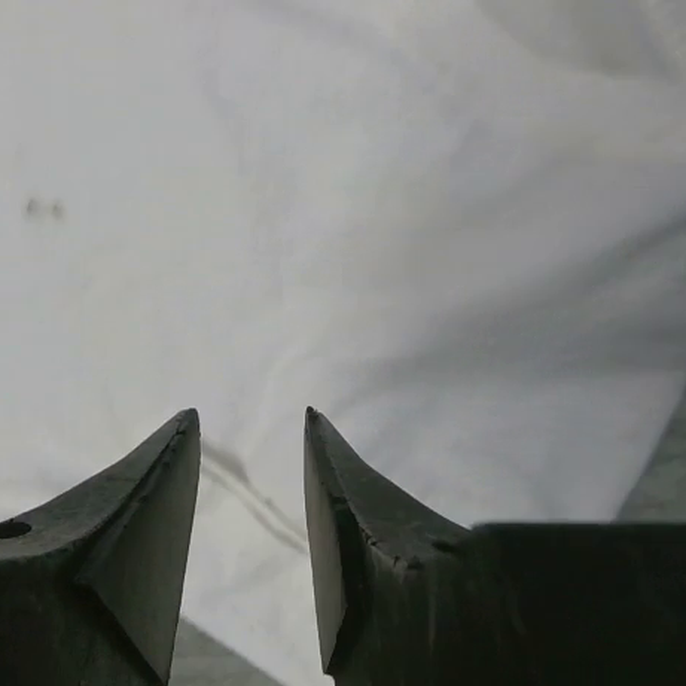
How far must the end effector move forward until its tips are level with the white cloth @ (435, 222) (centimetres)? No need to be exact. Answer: 9 centimetres
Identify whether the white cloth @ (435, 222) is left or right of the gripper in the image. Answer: Right
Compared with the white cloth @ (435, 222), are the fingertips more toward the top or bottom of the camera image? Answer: Bottom
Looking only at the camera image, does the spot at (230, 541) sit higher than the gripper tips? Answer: No
